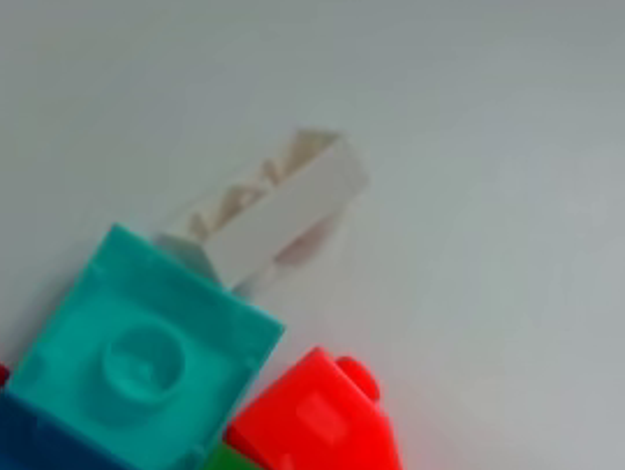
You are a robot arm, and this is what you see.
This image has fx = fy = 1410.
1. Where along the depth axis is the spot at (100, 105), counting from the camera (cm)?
~23.5 centimetres.
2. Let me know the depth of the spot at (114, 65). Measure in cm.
~23.8 centimetres.
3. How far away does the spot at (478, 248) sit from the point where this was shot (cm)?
~24.0 centimetres.
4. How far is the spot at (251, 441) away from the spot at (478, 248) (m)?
~0.056 metres.
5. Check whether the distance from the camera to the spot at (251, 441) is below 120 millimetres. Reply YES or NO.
NO.
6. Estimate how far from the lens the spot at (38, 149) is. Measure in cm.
~23.0 centimetres.
